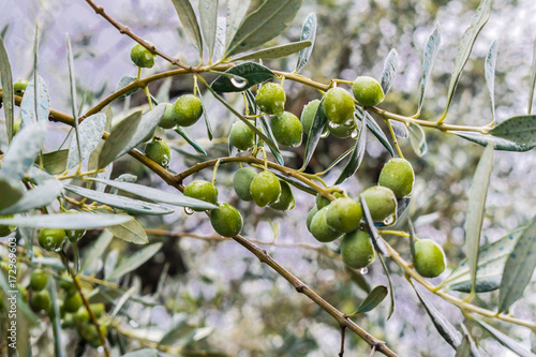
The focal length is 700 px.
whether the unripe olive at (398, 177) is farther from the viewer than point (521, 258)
Yes.
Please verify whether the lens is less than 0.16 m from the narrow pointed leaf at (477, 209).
No.
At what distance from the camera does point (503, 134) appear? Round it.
Roughly 0.35 m from the viewpoint.
